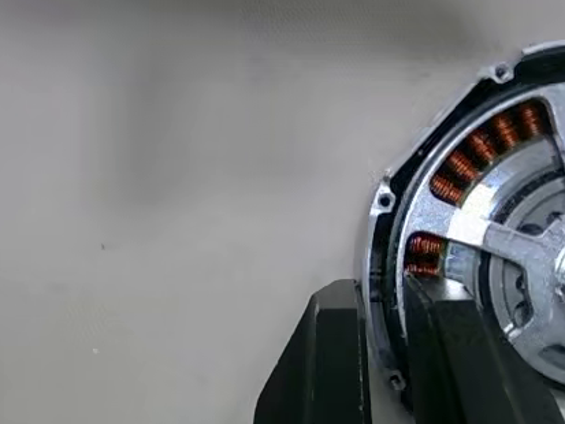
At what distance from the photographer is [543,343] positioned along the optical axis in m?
0.105

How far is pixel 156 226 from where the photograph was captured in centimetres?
12.6

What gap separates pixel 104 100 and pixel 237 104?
0.030 meters

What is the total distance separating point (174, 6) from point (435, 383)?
0.347 feet

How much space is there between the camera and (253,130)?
129mm

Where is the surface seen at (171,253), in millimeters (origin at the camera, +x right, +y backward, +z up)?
(-25, -125, -10)

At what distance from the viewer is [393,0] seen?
136 mm

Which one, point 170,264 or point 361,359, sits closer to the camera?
point 361,359

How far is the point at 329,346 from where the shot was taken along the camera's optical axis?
74mm

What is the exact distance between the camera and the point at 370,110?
132mm

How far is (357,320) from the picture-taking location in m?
0.080

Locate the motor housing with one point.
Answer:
(396, 318)

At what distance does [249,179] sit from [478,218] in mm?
52

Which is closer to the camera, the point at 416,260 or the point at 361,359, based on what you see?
the point at 361,359

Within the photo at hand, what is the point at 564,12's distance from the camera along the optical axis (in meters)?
0.139

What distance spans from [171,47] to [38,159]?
40mm

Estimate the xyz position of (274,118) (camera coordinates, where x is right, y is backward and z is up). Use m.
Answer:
(-0.002, -0.130, 0.022)

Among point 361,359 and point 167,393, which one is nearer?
point 361,359
